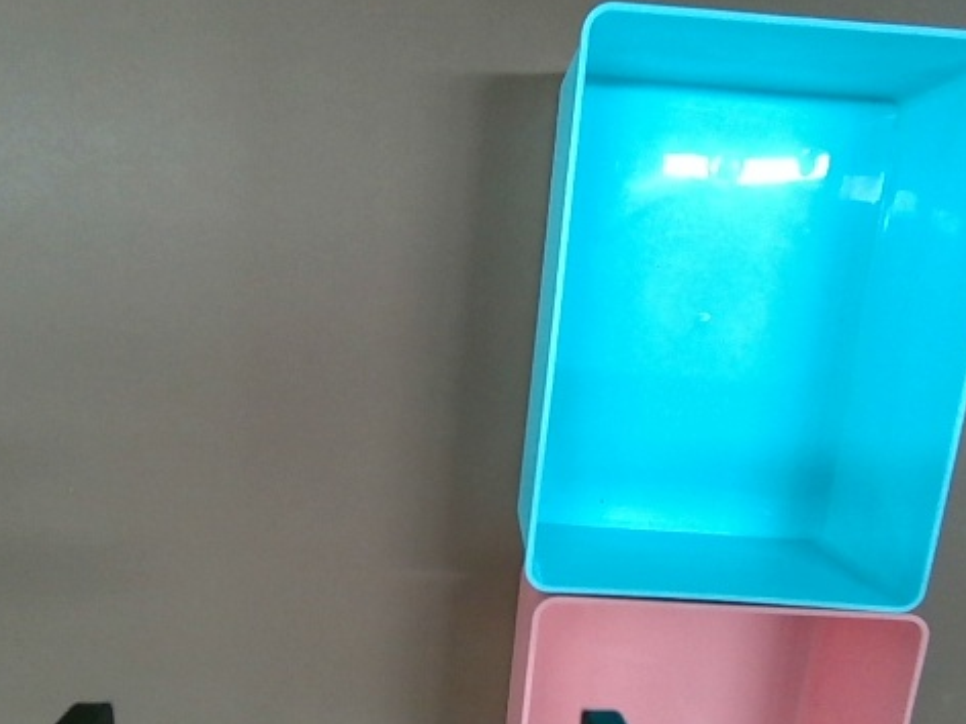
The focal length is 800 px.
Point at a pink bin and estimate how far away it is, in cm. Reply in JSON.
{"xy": [766, 714], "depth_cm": 58.6}
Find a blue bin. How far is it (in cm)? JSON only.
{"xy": [780, 189], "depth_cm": 51.2}
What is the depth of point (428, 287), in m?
0.525
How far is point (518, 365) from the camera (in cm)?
53.6
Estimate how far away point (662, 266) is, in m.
0.522
